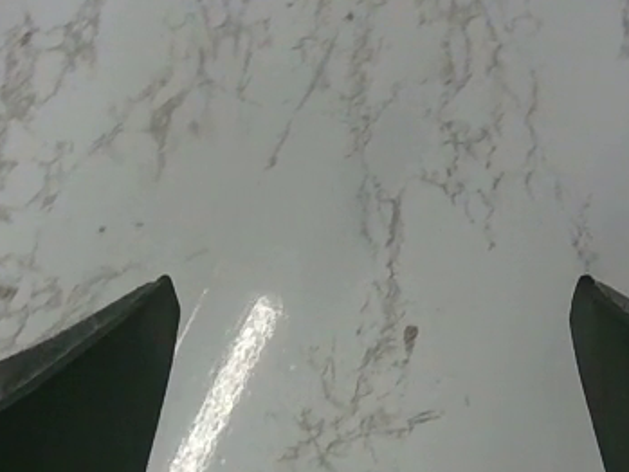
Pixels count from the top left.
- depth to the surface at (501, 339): 34.6 cm.
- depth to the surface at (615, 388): 12.1 cm.
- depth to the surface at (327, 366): 36.6 cm.
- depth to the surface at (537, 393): 33.8 cm.
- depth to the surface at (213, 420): 37.8 cm.
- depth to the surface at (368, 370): 36.1 cm.
